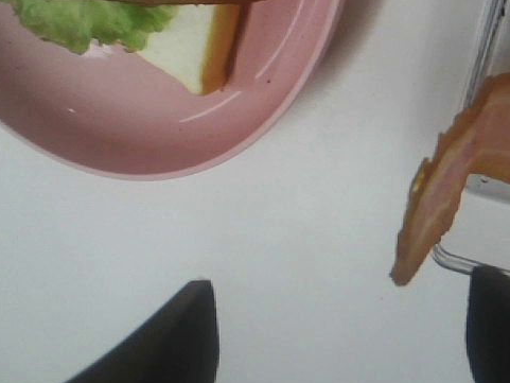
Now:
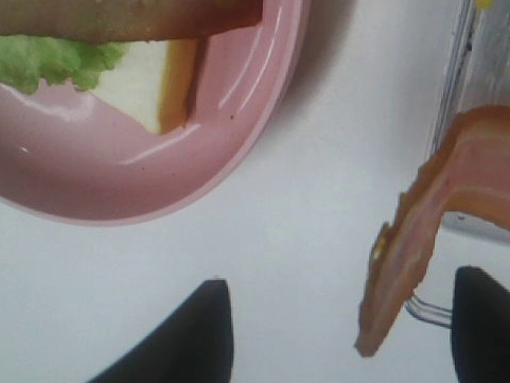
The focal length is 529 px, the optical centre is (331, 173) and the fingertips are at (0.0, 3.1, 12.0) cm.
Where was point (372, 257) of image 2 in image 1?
[412, 190]
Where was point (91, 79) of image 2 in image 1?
[140, 40]
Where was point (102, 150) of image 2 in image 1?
[144, 108]
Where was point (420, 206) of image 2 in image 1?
[454, 151]
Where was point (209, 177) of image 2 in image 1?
[243, 138]
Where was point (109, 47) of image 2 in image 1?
[159, 10]
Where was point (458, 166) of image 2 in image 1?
[486, 127]
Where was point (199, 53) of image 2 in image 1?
[241, 20]
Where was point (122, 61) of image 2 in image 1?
[170, 23]
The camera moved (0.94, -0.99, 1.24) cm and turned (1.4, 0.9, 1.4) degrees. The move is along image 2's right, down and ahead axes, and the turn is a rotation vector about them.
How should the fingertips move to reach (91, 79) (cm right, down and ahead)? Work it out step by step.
Same point in image 1: (140, 40)
Lens distortion: small
Without the rotation = (140, 40) rotated by (-1.4, -0.9, -1.4) degrees = (129, 58)
Shift in x = 129 − 91 = 38 px
Pixels from centre = 129 − 331 = -202 px
Depth = (focal length × move right − pixels from centre × move ahead) / shift = (529 × 0.94 − (-202) × 1.24) / 38 = (497.26 − (-250.48)) / 38 = 747.74 / 38 = 19.7 cm
Right of the camera = (x − centre x) × depth / focal length = (91 − 331) × 19.7 / 529 = -8.9 cm
Down from the camera = (y − centre y) × depth / focal length = (79 − 173) × 19.7 / 529 = -3.5 cm
From the fingertips = (right, down, depth) − fingertips = (-8.9, -3.5, 19.7) − (0.0, 3.1, 12.0) = (-8.9, -6.6, 7.7) cm
Between the fingers? no
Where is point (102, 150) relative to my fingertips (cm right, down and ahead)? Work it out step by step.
Same point in image 1: (144, 108)
Lens distortion: small
Without the rotation = (144, 108) rotated by (-1.4, -0.9, -1.4) degrees = (134, 125)
Shift in x = 134 − 102 = 32 px
Pixels from centre = 134 − 331 = -197 px
Depth = (focal length × move right − pixels from centre × move ahead) / shift = (529 × 0.94 − (-197) × 1.24) / 32 = (497.26 − (-244.28)) / 32 = 741.54 / 32 = 23.2 cm
Right of the camera = (x − centre x) × depth / focal length = (102 − 331) × 23.2 / 529 = -10.0 cm
Down from the camera = (y − centre y) × depth / focal length = (150 − 173) × 23.2 / 529 = -1.0 cm
From the fingertips = (right, down, depth) − fingertips = (-10.0, -1.0, 23.2) − (0.0, 3.1, 12.0) = (-10.0, -4.1, 11.2) cm
Between the fingers? no
